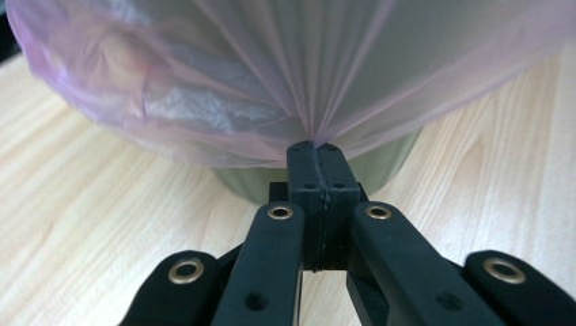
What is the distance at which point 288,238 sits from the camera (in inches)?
2.60

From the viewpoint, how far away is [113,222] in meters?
0.197

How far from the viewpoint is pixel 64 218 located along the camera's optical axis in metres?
0.203

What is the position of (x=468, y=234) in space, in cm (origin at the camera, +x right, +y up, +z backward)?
(10.3, -4.1, -16.7)

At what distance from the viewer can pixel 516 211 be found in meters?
0.172

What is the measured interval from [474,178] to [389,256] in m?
0.161

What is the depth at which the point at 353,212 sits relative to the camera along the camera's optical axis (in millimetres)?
78

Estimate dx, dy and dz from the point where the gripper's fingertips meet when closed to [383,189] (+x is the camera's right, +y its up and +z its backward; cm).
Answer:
(5.2, -1.0, -7.6)

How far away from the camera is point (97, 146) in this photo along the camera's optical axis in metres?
0.242

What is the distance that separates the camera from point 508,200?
0.580 ft

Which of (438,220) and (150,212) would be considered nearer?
(438,220)

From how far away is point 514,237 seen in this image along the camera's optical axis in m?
0.164

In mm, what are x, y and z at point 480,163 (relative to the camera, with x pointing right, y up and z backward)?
(127, 0, -194)

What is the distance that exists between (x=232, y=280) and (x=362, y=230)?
3.4 centimetres

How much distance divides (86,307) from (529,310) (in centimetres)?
20.2

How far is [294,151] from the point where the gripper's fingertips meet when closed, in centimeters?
1.4

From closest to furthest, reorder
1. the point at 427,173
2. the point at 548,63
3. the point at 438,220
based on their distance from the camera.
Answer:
the point at 438,220, the point at 427,173, the point at 548,63

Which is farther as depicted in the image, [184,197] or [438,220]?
[184,197]

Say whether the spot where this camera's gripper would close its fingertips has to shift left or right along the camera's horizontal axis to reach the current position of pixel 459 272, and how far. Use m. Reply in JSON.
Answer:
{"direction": "right", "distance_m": 0.026}

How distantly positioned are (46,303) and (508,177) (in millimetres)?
290

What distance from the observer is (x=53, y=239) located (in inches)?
7.62

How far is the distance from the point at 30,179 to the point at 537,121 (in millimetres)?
382

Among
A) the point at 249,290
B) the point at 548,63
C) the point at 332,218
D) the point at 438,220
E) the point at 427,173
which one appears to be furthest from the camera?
the point at 548,63

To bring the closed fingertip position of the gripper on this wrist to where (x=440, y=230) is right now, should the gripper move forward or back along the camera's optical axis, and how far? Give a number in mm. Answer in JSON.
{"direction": "forward", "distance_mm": 56}

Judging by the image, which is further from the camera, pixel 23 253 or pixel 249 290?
pixel 23 253

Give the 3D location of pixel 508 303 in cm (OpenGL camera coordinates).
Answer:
(3.8, -2.4, -5.0)

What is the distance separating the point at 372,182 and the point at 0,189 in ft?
0.909
